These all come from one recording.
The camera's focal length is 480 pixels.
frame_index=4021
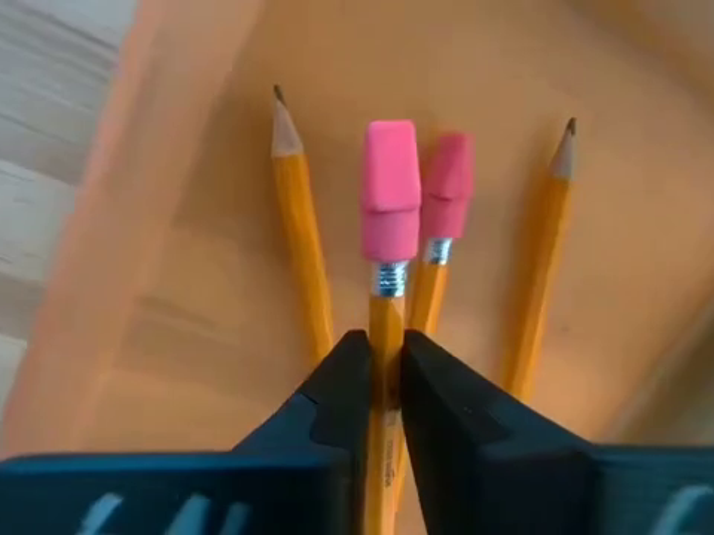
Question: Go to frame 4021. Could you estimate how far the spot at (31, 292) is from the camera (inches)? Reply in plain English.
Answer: 4.6 inches.

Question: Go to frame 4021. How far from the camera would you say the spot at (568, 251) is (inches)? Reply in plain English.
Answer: Approximately 5.6 inches.

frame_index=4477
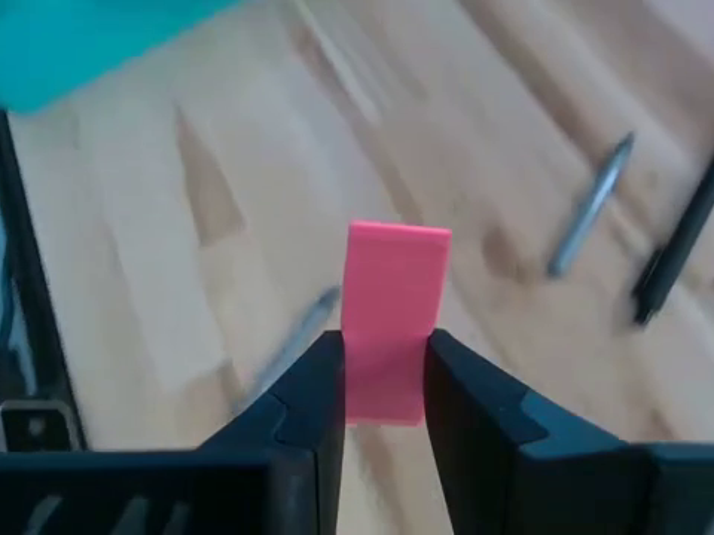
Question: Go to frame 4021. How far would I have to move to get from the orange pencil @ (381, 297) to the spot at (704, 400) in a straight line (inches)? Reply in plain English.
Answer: Somewhere around 6.3 inches.

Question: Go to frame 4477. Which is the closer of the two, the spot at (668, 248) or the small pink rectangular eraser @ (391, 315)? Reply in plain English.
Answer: The closer one is the small pink rectangular eraser @ (391, 315).

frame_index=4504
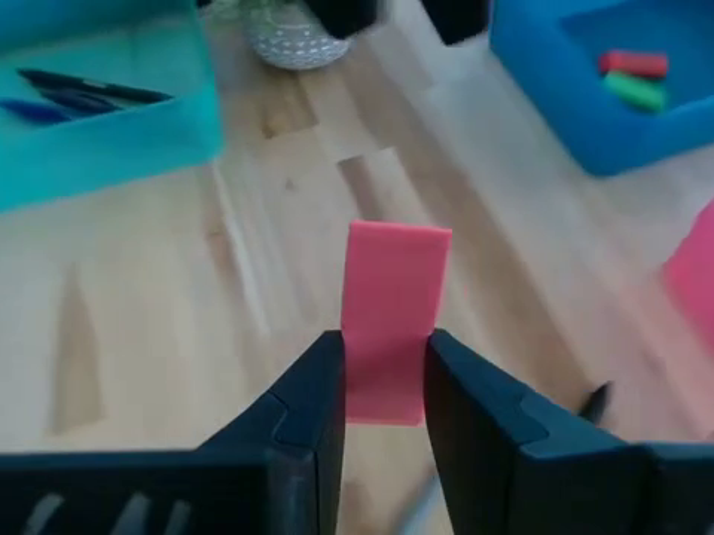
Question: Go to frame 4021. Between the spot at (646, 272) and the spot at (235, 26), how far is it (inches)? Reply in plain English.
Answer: It comes to 5.4 inches.

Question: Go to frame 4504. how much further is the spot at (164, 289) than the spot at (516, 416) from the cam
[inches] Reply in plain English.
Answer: By about 9.5 inches.

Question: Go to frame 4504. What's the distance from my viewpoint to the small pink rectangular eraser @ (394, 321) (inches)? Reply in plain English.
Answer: Maybe 3.9 inches.

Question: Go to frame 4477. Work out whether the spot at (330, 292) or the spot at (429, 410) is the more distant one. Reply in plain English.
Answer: The spot at (330, 292) is deeper.

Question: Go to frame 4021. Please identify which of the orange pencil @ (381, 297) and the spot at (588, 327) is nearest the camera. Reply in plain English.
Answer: The nearer one is the orange pencil @ (381, 297).

